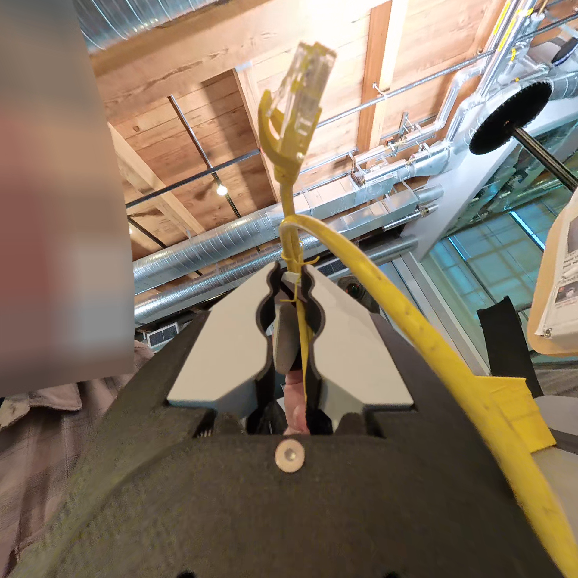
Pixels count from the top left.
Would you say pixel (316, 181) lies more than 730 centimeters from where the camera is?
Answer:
no
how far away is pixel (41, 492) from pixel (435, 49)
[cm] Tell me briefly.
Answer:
Straight-line distance, pixel (435, 49) to pixel (41, 492): 385.2 centimeters.
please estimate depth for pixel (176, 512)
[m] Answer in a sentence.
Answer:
Relative to the camera, pixel (176, 512) sits at a depth of 0.042 meters.
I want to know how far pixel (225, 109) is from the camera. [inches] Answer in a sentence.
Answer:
The depth of pixel (225, 109) is 91.0 inches.
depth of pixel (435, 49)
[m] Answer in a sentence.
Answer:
Looking through the camera, pixel (435, 49) is about 2.464 meters away.
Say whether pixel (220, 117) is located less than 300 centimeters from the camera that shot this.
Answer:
yes
